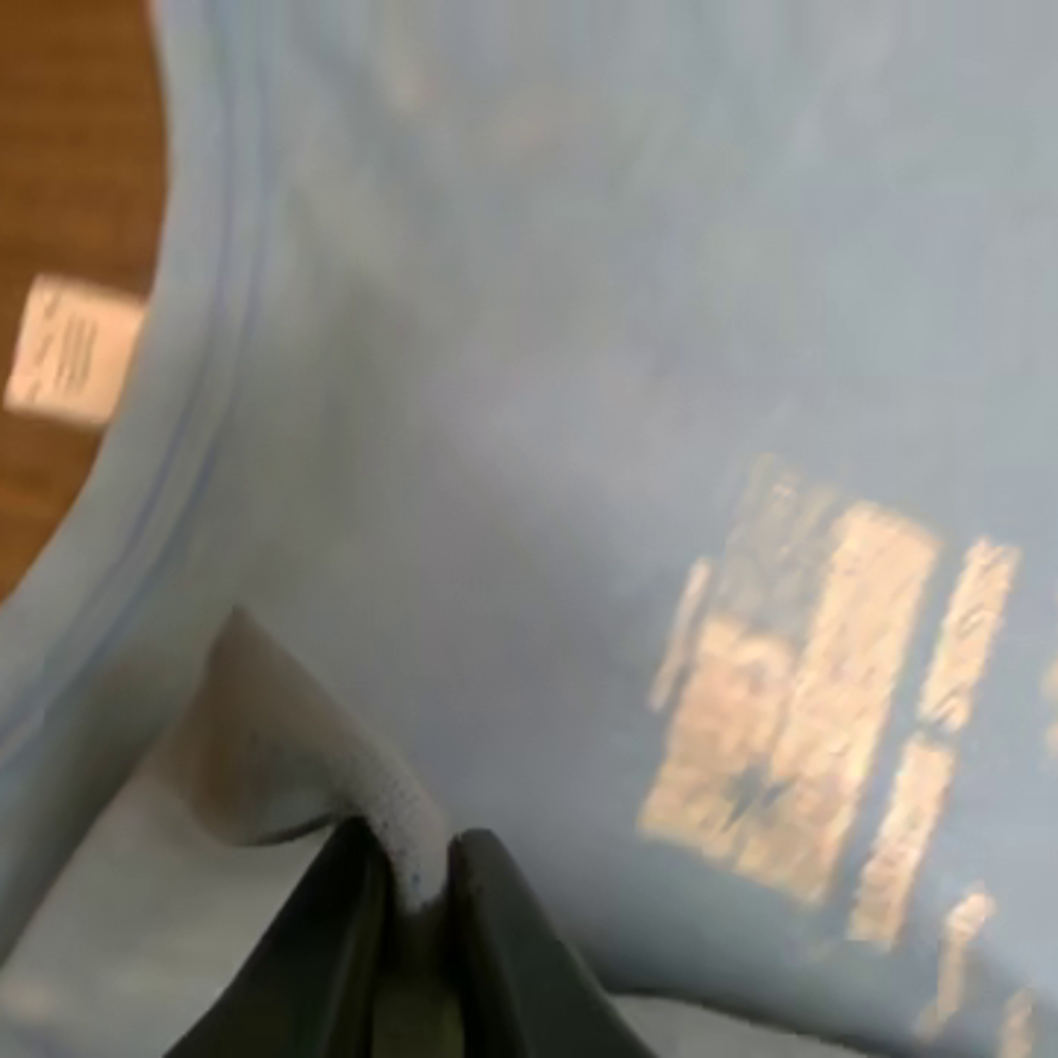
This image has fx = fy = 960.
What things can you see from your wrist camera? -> I can see a pale blue-grey garment with a peach-coloured print, a small pale tag, a brown wood-like surface and dark gripper fingers.
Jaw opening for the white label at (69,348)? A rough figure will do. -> About 2 cm
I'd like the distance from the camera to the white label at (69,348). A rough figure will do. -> About 20 cm
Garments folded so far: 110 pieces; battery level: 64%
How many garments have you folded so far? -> I have folded 110 pieces so far.
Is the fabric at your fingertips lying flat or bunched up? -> It is bunched up into a raised fold between the fingertips.
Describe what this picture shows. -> Dark gripper fingers are pinching a fold of a pale blue-grey garment with a worn-looking peach print, which lies on a brown wood-like surface.
